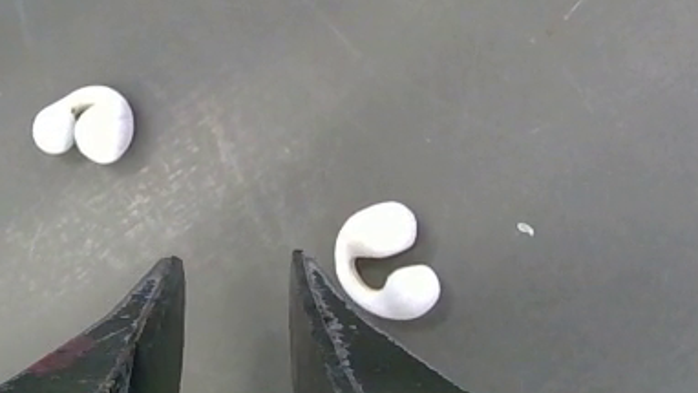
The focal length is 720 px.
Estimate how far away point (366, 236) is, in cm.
17.1
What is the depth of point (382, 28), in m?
0.19
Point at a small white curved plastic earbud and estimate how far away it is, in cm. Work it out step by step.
Location: (384, 227)
Edge pixels: (362, 210), (403, 318)
Apparent size = sqrt((403 - 362)^2 + (318 - 210)^2) = 116 px
Physical size: about 2.7 cm
Distance = focal length * physical size / apparent size = 720 * 2.7 / 116 = 16.8 cm
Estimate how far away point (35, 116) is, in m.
0.21
